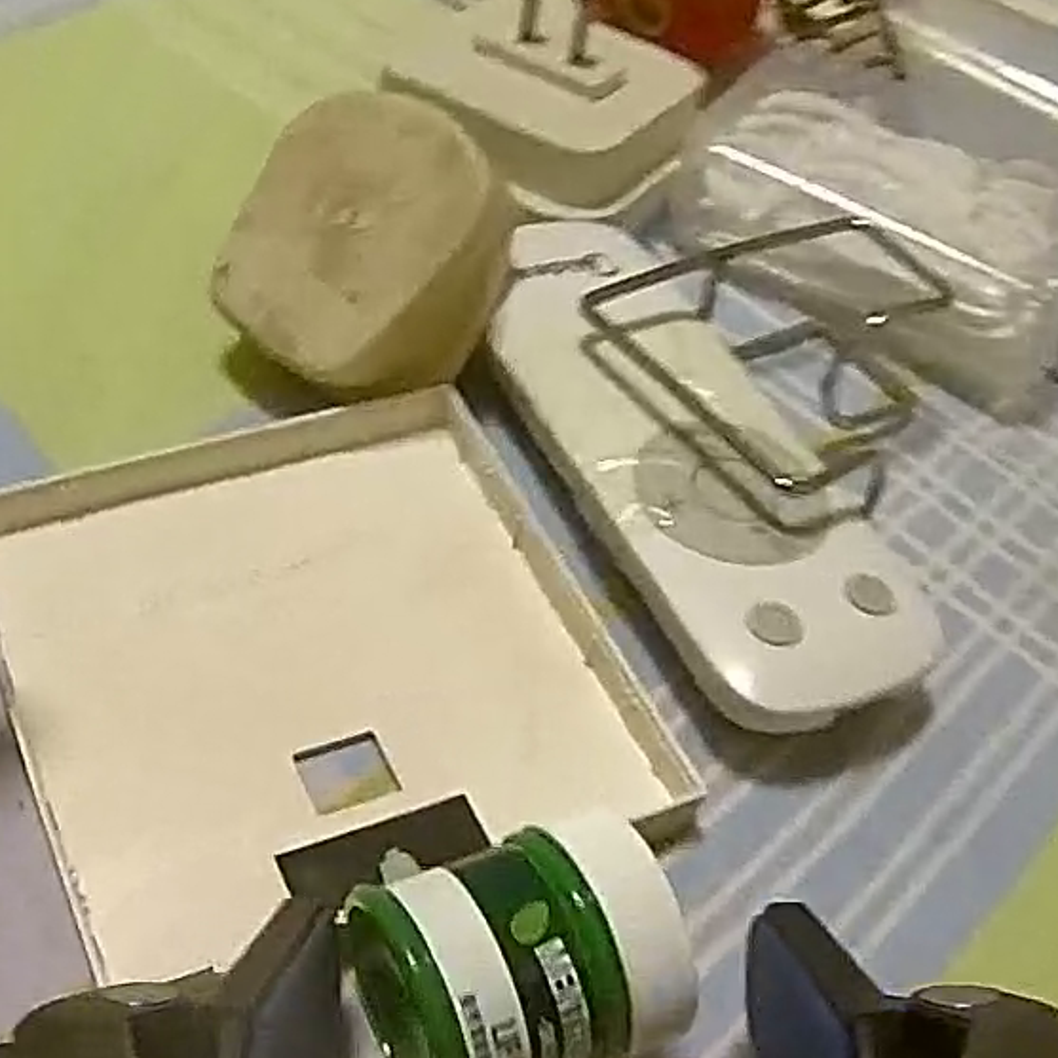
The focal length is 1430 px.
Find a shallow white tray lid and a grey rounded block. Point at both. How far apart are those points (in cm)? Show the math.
Shallow white tray lid: pixel (318, 650), depth: about 20.3 cm
Grey rounded block: pixel (358, 261), depth: about 22.1 cm
Difference in the image plane: about 6.1 cm
Depth difference = 22.1 - 20.3 = 1.8 cm
Total distance = sqrt(difference in the image plane^2 + depth difference^2) = sqrt(6.1^2 + 1.8^2) = 6.4 cm
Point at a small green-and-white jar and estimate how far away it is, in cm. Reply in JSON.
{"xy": [515, 979], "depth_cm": 14.6}
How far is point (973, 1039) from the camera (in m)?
0.089
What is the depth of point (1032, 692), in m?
0.221
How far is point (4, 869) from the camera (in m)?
0.173
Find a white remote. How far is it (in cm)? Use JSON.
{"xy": [720, 513], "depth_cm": 21.1}
